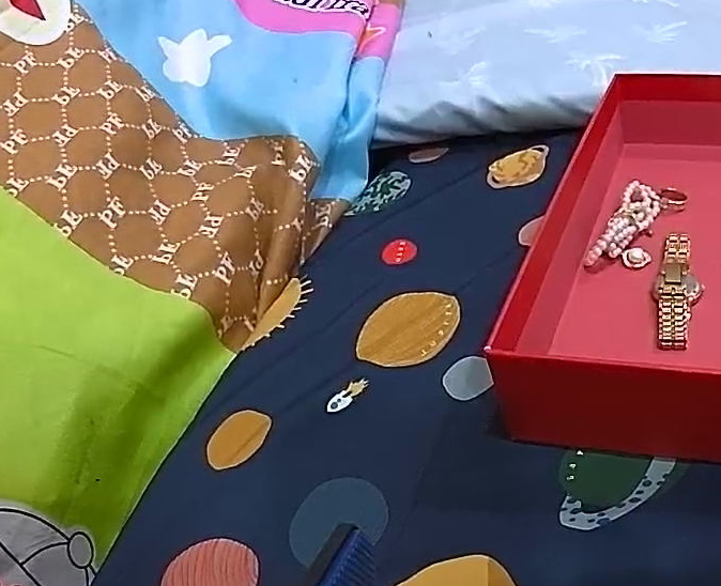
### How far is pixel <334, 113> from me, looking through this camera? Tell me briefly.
Pixel <334, 113> sits 41.9 cm from the camera.

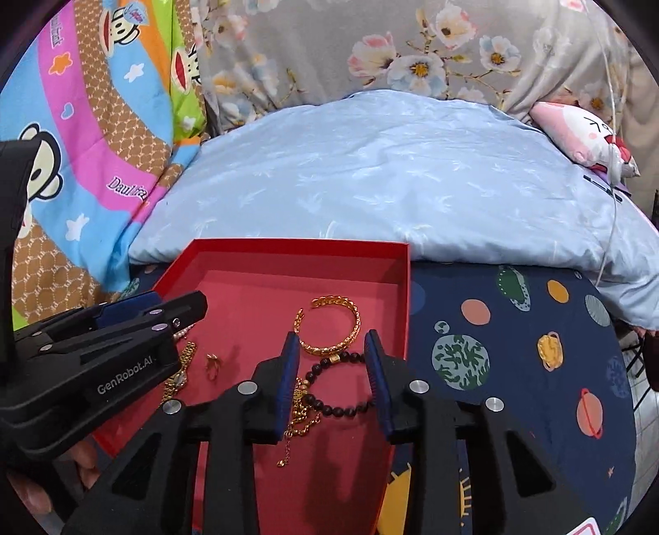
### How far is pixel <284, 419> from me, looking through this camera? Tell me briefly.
Pixel <284, 419> sits 7.0 cm from the camera.

